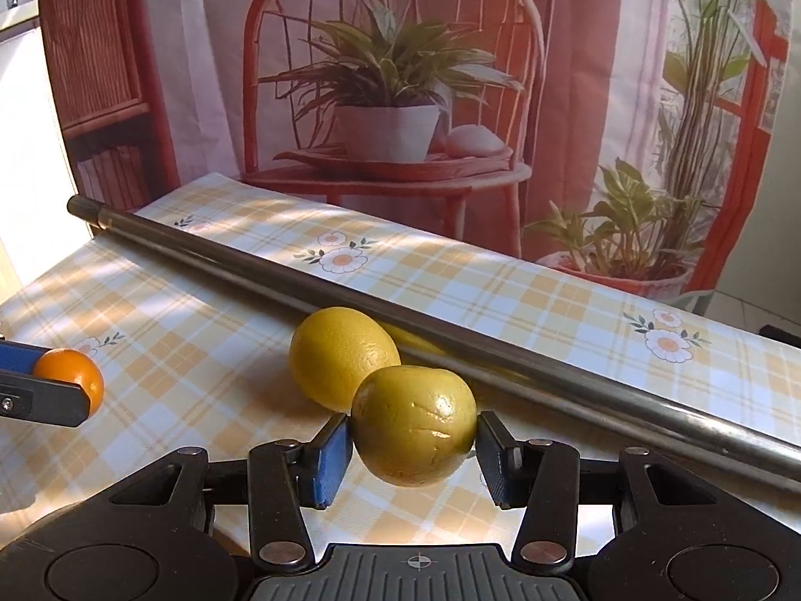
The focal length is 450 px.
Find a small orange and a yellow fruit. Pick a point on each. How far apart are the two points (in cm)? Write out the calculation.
Small orange: at (69, 365), depth ~ 15.1 cm
Yellow fruit: at (337, 347), depth ~ 22.3 cm
Gap across the image ~ 11.2 cm
Depth gap = 22.3 - 15.1 = 7.2 cm
Straight-line distance = sqrt(gap across the image**2 + depth gap**2) = sqrt(11.2**2 + 7.2**2) = 13.3 cm
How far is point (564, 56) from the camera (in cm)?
51.6
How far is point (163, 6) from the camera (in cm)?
40.8
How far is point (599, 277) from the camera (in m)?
0.766
